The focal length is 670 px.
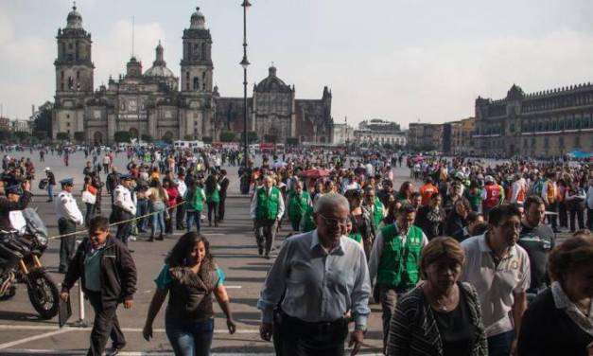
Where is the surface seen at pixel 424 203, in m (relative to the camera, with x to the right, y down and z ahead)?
(2.39, 0.47, 12.52)

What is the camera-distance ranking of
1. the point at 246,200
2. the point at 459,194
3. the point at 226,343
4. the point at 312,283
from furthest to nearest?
the point at 246,200
the point at 459,194
the point at 226,343
the point at 312,283

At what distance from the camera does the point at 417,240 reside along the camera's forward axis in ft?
20.1

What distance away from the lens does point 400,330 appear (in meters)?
3.39

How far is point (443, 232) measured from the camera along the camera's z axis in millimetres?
8844

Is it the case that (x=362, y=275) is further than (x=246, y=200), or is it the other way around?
(x=246, y=200)

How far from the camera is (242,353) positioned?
21.5ft

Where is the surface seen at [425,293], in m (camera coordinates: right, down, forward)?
(0.66, 0.59, 3.43)

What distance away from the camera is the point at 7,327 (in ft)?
24.6

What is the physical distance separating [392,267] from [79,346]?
3277 mm

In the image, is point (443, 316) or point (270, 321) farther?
point (270, 321)

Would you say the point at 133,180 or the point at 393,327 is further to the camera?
the point at 133,180

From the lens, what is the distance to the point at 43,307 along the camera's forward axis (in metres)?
7.83

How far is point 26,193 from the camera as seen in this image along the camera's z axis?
37.9 feet

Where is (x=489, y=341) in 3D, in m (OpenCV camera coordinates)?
(1.33, 1.13, 4.61)

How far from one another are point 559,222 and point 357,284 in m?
15.2

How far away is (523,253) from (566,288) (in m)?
1.68

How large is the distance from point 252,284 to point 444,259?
22.5 ft

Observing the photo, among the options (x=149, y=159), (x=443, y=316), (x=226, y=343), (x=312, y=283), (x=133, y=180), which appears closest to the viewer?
(x=443, y=316)

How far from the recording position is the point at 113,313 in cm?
582

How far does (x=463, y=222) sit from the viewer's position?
846cm

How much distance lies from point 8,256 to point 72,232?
108 inches

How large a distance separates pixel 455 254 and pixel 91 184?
11.7 metres
